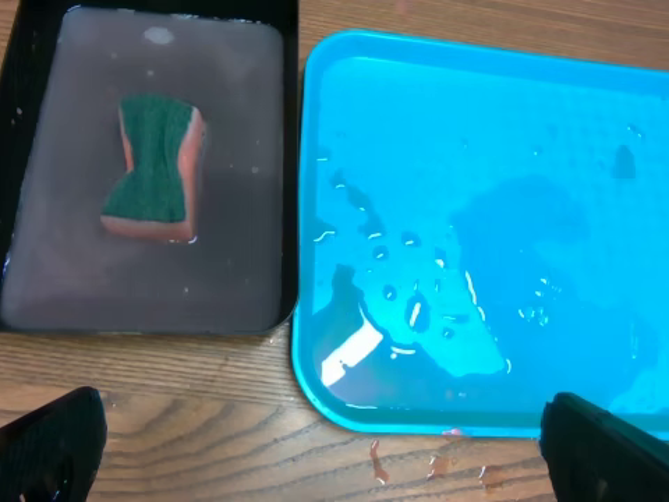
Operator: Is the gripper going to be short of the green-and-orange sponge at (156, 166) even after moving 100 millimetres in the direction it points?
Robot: yes
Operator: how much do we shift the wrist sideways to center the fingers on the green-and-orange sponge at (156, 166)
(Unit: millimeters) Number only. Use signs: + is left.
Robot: +104
